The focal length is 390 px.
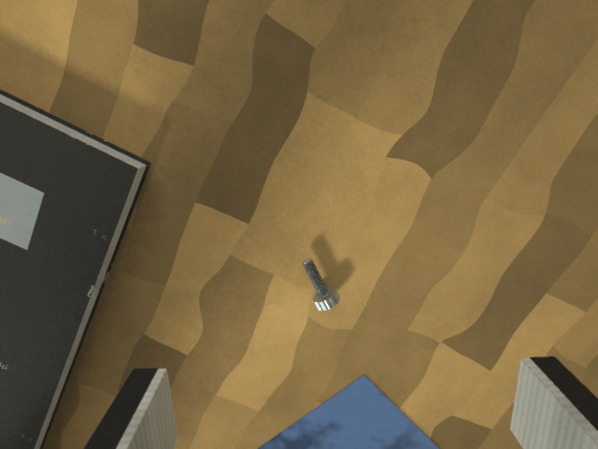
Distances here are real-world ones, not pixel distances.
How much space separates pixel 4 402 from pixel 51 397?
1.20 inches

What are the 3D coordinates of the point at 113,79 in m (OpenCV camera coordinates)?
(-0.090, -0.070, 0.188)

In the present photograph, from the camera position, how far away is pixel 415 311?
224 mm

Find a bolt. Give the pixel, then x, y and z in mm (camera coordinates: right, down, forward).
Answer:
(323,292), at (13, 37, 211)

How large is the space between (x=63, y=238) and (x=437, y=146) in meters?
0.194

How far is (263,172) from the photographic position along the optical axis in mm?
201

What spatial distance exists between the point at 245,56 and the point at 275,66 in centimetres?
1.5

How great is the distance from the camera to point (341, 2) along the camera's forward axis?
17.5cm

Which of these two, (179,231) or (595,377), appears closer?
(179,231)

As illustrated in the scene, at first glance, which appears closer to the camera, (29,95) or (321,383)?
(29,95)

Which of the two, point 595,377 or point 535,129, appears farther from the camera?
point 595,377

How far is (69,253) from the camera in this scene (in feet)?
0.655

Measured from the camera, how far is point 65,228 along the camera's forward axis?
0.195 meters

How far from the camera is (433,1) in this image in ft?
0.570

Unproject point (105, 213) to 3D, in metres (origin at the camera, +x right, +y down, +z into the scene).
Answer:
(-0.096, -0.005, 0.192)

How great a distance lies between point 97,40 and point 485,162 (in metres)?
0.197

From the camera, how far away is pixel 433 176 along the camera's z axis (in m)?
0.199

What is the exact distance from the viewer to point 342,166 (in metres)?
0.198
